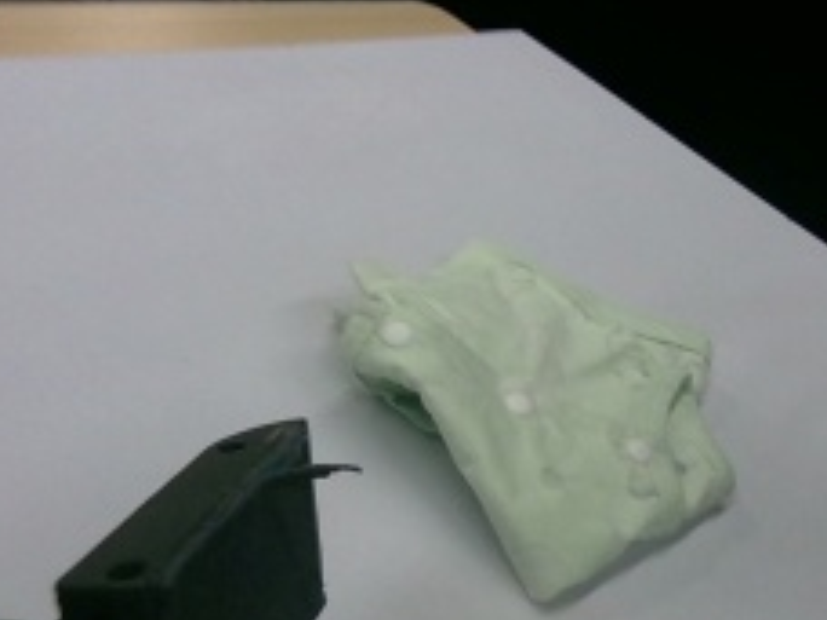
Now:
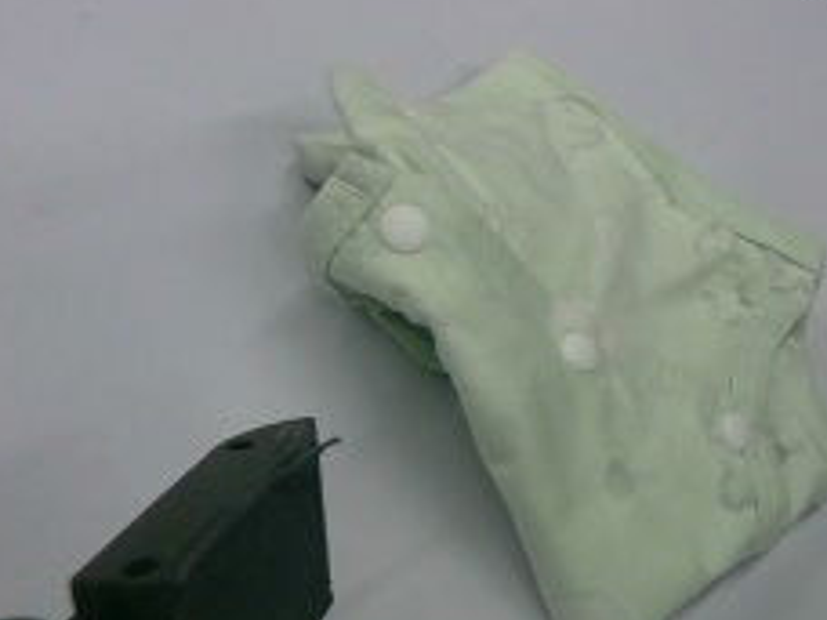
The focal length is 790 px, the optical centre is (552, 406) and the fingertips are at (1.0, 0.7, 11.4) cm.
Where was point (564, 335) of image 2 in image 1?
[507, 394]
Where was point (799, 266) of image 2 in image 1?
[690, 351]
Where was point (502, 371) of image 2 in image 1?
[464, 411]
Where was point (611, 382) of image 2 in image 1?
[542, 421]
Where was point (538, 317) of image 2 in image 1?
[488, 383]
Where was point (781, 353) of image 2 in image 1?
[677, 405]
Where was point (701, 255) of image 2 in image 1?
[610, 347]
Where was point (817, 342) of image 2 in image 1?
[719, 404]
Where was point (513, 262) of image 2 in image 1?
[468, 353]
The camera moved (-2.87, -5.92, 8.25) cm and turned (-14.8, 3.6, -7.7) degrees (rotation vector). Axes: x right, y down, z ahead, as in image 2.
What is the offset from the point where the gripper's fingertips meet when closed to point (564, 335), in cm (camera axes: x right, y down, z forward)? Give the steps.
Same point in image 1: (507, 394)
Lens distortion: small
With the camera's turn undone = (507, 394) rotated by (14.8, -3.6, 7.7) degrees = (470, 174)
Shift in y = 174 - 335 = -161 px
Pixels from centre = 174 - 406 = -232 px
Depth = (focal length * move down - pixels from centre * move ahead) / shift = (790 * (-5.92) - (-232) * 8.25) / (-161) = (-4676.8 - (-1914)) / (-161) = -2762.8 / (-161) = 17.2 cm
Right of the camera = (x - centre x) * depth / focal length = (564 - 552) * 17.2 / 790 = 0.3 cm
Down from the camera = (y - centre y) * depth / focal length = (335 - 406) * 17.2 / 790 = -1.5 cm
Offset = (right, down, depth) - fingertips = (0.3, -1.5, 17.2) - (1.0, 0.7, 11.4) = (-0.7, -2.2, 5.8) cm
If I closed now, would that point be between the fingertips? no
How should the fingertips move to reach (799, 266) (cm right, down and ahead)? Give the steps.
Same point in image 1: (690, 351)
Lens distortion: small
With the camera's turn undone = (690, 351) rotated by (14.8, -3.6, 7.7) degrees = (665, 156)
Shift in x = 665 - 799 = -134 px
Pixels from centre = 665 - 552 = 113 px
Depth = (focal length * move right - pixels from centre * move ahead) / shift = (790 * (-2.87) - 113 * 8.25) / (-134) = (-2267.3 - 932.25) / (-134) = -3199.55 / (-134) = 23.9 cm
Right of the camera = (x - centre x) * depth / focal length = (799 - 552) * 23.9 / 790 = 7.5 cm
Down from the camera = (y - centre y) * depth / focal length = (266 - 406) * 23.9 / 790 = -4.2 cm
Offset = (right, down, depth) - fingertips = (7.5, -4.2, 23.9) - (1.0, 0.7, 11.4) = (6.5, -4.9, 12.5) cm
If I closed now, would that point be between the fingertips? no
